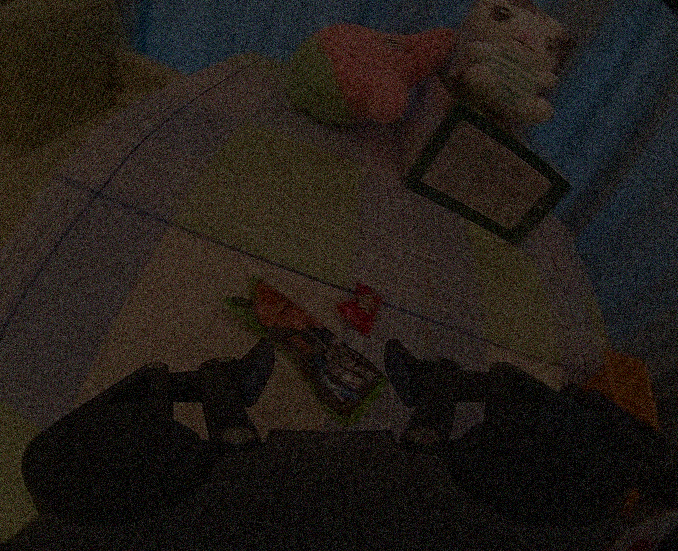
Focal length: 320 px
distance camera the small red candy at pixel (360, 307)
roughly 22.8 cm
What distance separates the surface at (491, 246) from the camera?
roughly 37.7 cm
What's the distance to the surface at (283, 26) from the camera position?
roughly 60.6 cm
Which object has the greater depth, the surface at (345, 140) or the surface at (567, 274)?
the surface at (567, 274)
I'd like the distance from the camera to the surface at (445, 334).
roughly 26.3 cm
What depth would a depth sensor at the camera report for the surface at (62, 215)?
roughly 18.5 cm
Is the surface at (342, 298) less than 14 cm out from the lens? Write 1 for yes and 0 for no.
0
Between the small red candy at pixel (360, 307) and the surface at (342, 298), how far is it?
roughly 2.2 cm
